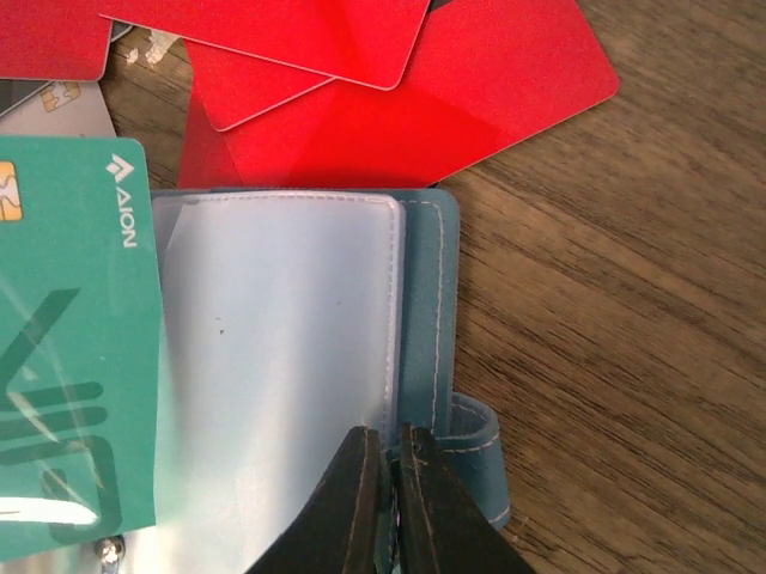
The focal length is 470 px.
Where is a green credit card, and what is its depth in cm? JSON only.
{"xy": [72, 346], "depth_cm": 9.3}
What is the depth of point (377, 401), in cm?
9.6
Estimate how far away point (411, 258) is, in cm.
9.8
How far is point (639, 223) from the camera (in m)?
0.10
